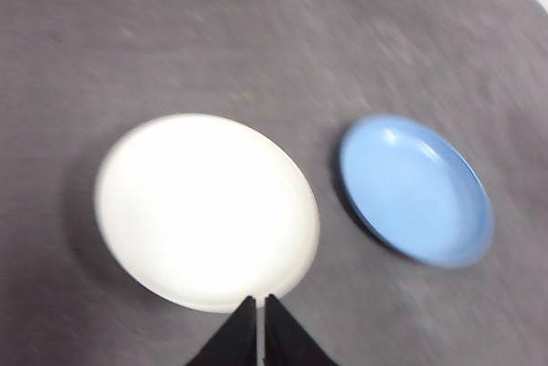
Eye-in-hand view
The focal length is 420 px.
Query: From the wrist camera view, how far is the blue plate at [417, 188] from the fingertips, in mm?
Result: 438
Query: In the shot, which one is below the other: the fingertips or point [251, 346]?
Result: point [251, 346]
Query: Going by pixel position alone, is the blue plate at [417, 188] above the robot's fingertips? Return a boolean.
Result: true
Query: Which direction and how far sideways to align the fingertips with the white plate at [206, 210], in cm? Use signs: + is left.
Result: +5.3
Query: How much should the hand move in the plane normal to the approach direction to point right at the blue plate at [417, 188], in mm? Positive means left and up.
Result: -191, -88
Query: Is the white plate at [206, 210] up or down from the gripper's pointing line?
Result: down
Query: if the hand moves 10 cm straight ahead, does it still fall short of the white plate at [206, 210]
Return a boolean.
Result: true
